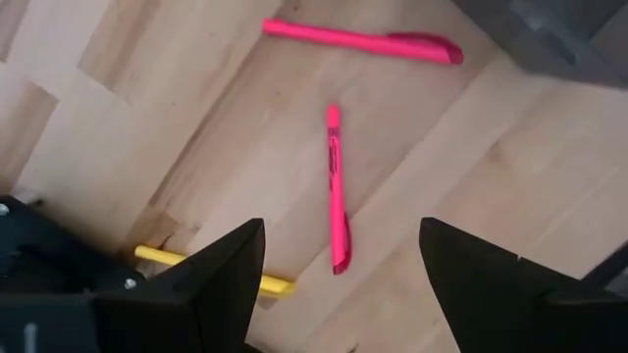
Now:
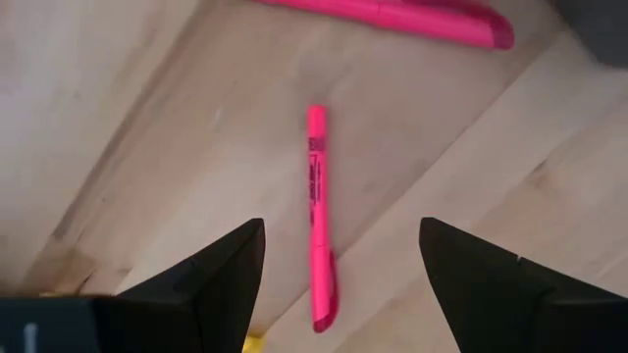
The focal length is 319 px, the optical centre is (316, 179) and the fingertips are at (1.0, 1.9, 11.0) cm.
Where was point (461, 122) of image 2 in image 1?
[434, 114]
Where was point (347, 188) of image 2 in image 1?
[356, 164]
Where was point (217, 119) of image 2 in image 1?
[265, 116]
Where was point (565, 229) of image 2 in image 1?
[517, 196]
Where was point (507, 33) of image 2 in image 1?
[459, 54]
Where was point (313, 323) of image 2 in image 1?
[332, 267]
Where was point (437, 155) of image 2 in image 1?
[419, 138]
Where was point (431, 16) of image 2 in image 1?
[407, 45]
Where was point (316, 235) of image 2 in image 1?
[334, 201]
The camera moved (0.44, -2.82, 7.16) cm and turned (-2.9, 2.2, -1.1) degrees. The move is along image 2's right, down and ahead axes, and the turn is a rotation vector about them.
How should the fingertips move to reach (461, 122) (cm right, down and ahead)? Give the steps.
Match in image 1: (434, 114)
Lens distortion: small
With the camera's turn undone = (434, 114) rotated by (2.9, -2.2, 1.1) degrees = (423, 100)
Shift in x = 423 - 461 = -38 px
Pixels from centre = 423 - 316 = 107 px
Depth = (focal length · move right - pixels from centre · move ahead) / shift = (319 · 0.44 - 107 · 7.16) / (-38) = (140.36 - 766.12) / (-38) = -625.76 / (-38) = 16.5 cm
Right of the camera = (x - centre x) · depth / focal length = (461 - 316) · 16.5 / 319 = 7.5 cm
Down from the camera = (y - centre y) · depth / focal length = (122 - 179) · 16.5 / 319 = -2.9 cm
Offset = (right, down, depth) - fingertips = (7.5, -2.9, 16.5) - (1.0, 1.9, 11.0) = (6.5, -4.8, 5.5) cm
Between the fingers? no
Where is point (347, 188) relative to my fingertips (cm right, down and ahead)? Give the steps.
Match in image 1: (356, 164)
Lens distortion: small
With the camera's turn undone = (356, 164) rotated by (2.9, -2.2, 1.1) degrees = (344, 149)
Shift in y = 149 - 188 = -39 px
Pixels from centre = 149 - 179 = -30 px
Depth = (focal length · move down - pixels from centre · move ahead) / shift = (319 · (-2.82) - (-30) · 7.16) / (-39) = (-899.58 - (-214.8)) / (-39) = -684.78 / (-39) = 17.6 cm
Right of the camera = (x - centre x) · depth / focal length = (347 - 316) · 17.6 / 319 = 1.7 cm
Down from the camera = (y - centre y) · depth / focal length = (188 - 179) · 17.6 / 319 = 0.5 cm
Offset = (right, down, depth) - fingertips = (1.7, 0.5, 17.6) - (1.0, 1.9, 11.0) = (0.7, -1.4, 6.6) cm
Between the fingers? no
